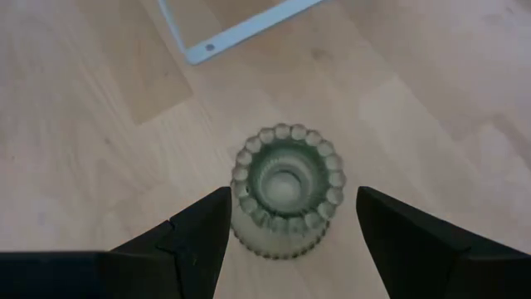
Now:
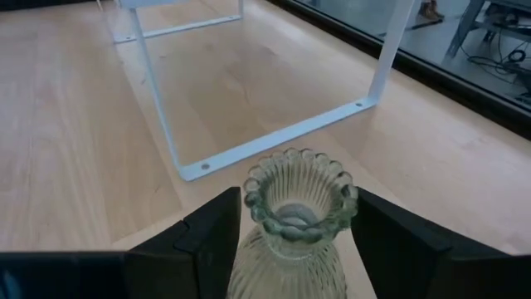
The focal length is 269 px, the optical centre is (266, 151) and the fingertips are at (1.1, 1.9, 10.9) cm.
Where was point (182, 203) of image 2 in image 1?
[192, 89]
